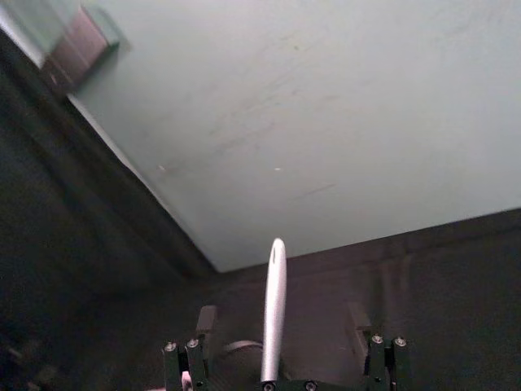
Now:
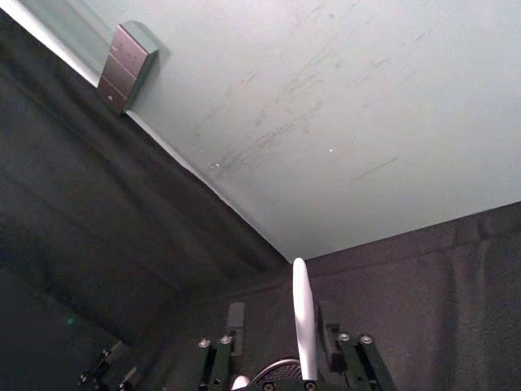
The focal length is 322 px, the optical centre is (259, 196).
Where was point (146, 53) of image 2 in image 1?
[105, 42]
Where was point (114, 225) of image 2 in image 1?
[36, 216]
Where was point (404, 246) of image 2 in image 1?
[341, 257]
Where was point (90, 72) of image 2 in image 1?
[34, 47]
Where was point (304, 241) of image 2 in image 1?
[238, 252]
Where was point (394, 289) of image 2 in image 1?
[330, 294]
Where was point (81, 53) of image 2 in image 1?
[27, 25]
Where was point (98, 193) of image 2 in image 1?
[23, 179]
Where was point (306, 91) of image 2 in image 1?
[262, 110]
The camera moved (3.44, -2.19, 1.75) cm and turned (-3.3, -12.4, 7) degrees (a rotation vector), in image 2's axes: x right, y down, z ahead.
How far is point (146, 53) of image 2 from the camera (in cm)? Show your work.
Same point in image 1: (105, 42)
Lens distortion: small
Without the rotation = (105, 42) rotated by (3.3, 12.4, -7) degrees = (164, 47)
Parallax in x = 164 − 146 = 18 px
Pixels from centre = 164 − 259 = -95 px
Depth = (focal length × move right − pixels from centre × move ahead) ÷ parallax = (322 × 3.44 − (-95) × 1.75) ÷ 18 = (1107.68 − (-166.25)) ÷ 18 = 1273.93 ÷ 18 = 70.8 cm
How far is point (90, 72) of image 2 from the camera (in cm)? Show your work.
Same point in image 1: (34, 47)
Lens distortion: small
Without the rotation = (34, 47) rotated by (3.3, 12.4, -7) degrees = (106, 66)
Parallax in x = 106 − 90 = 16 px
Pixels from centre = 106 − 259 = -153 px
Depth = (focal length × move right − pixels from centre × move ahead) ÷ parallax = (322 × 3.44 − (-153) × 1.75) ÷ 16 = (1107.68 − (-267.75)) ÷ 16 = 1375.43 ÷ 16 = 86.0 cm
